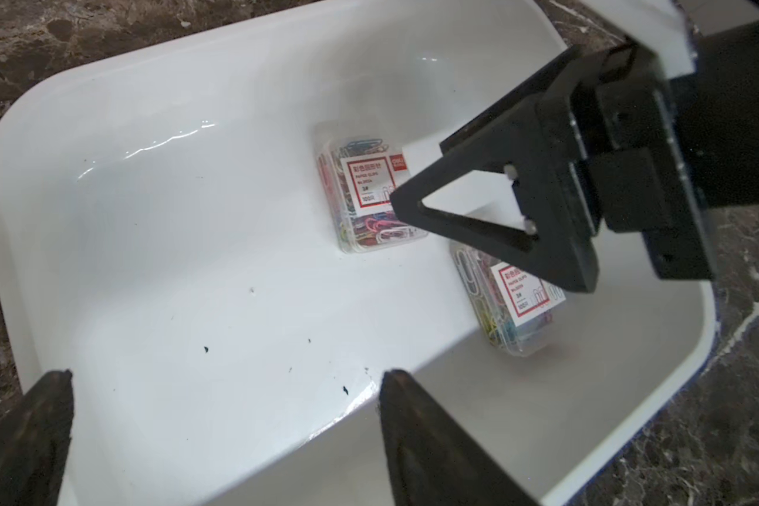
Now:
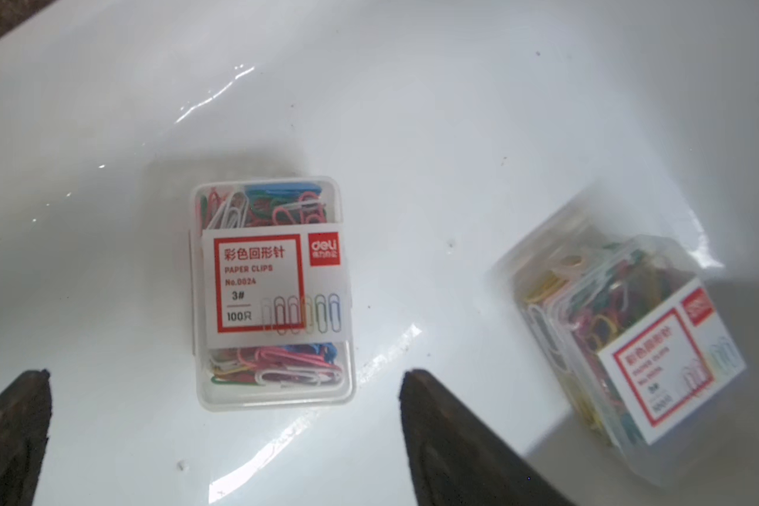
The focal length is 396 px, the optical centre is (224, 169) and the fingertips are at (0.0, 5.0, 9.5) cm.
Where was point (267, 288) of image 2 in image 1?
[378, 183]
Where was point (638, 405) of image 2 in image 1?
[511, 302]
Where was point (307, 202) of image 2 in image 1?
[380, 145]
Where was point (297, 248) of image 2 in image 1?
[386, 163]
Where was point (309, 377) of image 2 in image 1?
[402, 233]
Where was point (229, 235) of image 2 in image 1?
[353, 160]
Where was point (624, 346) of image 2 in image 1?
[504, 268]
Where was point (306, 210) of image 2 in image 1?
[380, 148]
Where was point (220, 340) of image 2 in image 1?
[362, 211]
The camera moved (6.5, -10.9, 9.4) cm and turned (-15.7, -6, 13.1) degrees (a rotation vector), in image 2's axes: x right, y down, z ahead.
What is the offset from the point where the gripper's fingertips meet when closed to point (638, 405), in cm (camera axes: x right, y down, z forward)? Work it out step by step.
Same point in image 1: (511, 302)
Lens distortion: small
With the camera's turn undone = (511, 302) rotated by (15.7, 6, -13.1) degrees = (581, 120)
Parallax in y = 120 - 405 = -285 px
Pixels from centre = 120 - 169 = -49 px
Depth = (focal length · move down - pixels from centre · move ahead) / parallax = (396 · (-10.9) - (-49) · 9.4) / (-285) = (-4316.4 - (-460.6)) / (-285) = -3855.8 / (-285) = 13.5 cm
Right of the camera ≈ 14.2 cm
Down from the camera ≈ 7.6 cm
From the fingertips = (right, down, depth) - fingertips = (14.2, 7.6, 13.5) - (0.0, 5.0, 9.5) = (14.2, 2.6, 4.0) cm
Is that point where the fingertips would close? no
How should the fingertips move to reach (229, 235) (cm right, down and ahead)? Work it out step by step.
Same point in image 1: (353, 160)
Lens distortion: small
With the camera's turn undone = (353, 160) rotated by (15.7, 6, -13.1) degrees = (390, 8)
Parallax in y = 8 - 235 = -227 px
Pixels from centre = 8 - 169 = -161 px
Depth = (focal length · move down - pixels from centre · move ahead) / parallax = (396 · (-10.9) - (-161) · 9.4) / (-227) = (-4316.4 - (-1513.4)) / (-227) = -2803 / (-227) = 12.3 cm
Right of the camera ≈ 0.2 cm
Down from the camera ≈ 1.9 cm
From the fingertips = (right, down, depth) - fingertips = (0.2, 1.9, 12.3) - (0.0, 5.0, 9.5) = (0.2, -3.1, 2.8) cm
Is that point where the fingertips would close? no
